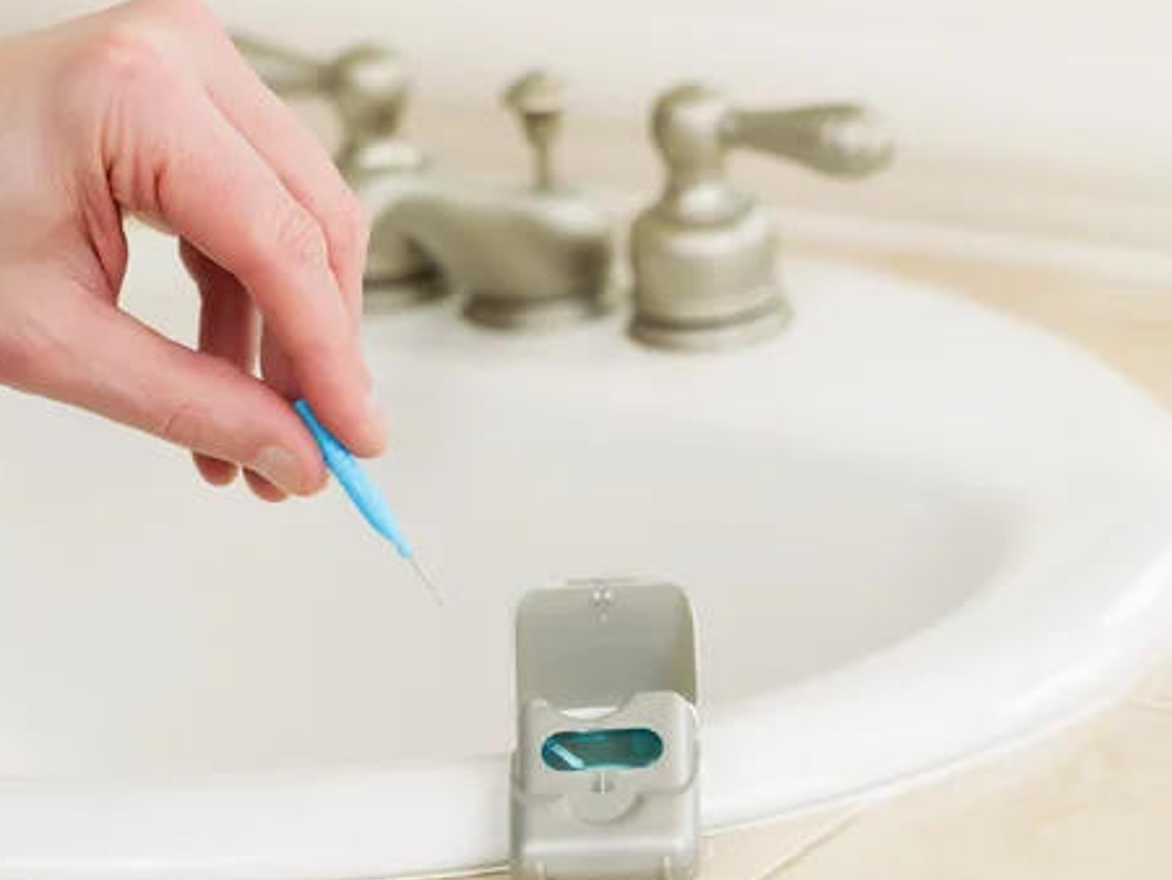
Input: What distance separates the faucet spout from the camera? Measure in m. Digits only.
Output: 1.38
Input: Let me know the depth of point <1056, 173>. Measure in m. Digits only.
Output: 1.40
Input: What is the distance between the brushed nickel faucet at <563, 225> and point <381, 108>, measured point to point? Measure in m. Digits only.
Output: 0.08
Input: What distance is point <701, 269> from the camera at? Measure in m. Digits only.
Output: 1.34
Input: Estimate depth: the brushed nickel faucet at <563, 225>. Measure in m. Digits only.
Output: 1.37
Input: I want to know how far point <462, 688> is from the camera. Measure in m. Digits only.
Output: 1.38
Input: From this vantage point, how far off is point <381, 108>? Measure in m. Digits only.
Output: 1.40
